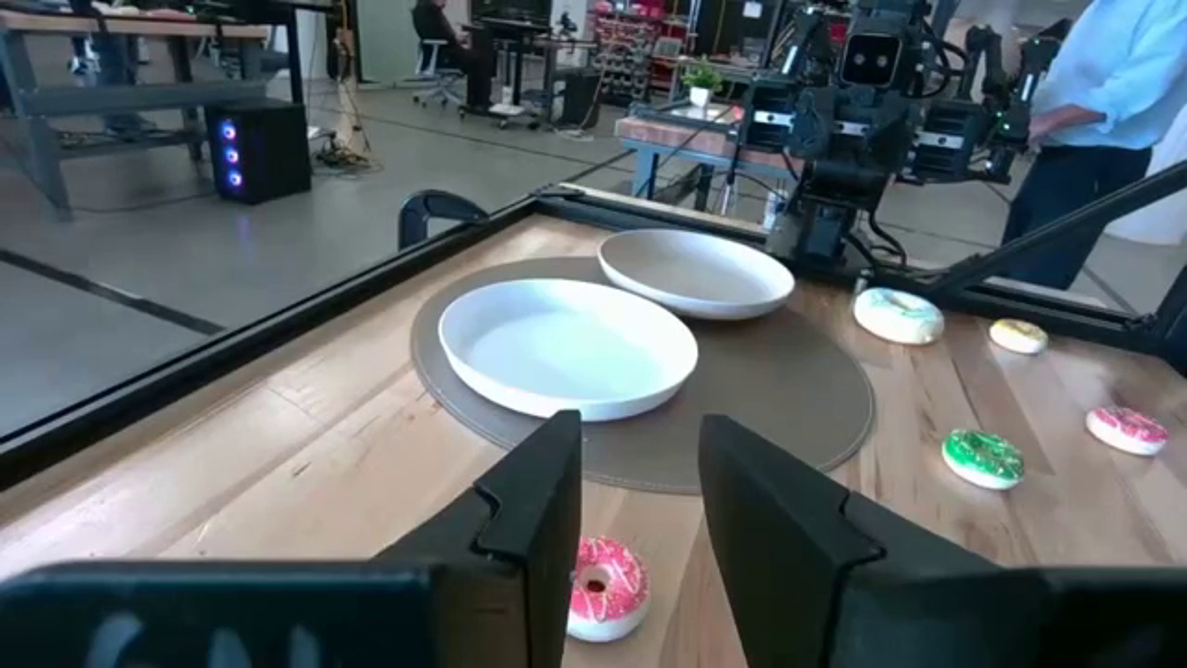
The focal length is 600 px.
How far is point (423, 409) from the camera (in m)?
0.405
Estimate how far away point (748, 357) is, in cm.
52.7
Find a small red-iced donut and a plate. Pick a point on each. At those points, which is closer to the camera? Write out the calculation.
Small red-iced donut: pixel (612, 590), depth: about 28.3 cm
Plate: pixel (559, 344), depth: about 49.9 cm
Compare the depths: 28.3 < 49.9
Closer: small red-iced donut
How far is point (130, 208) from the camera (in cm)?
300.9
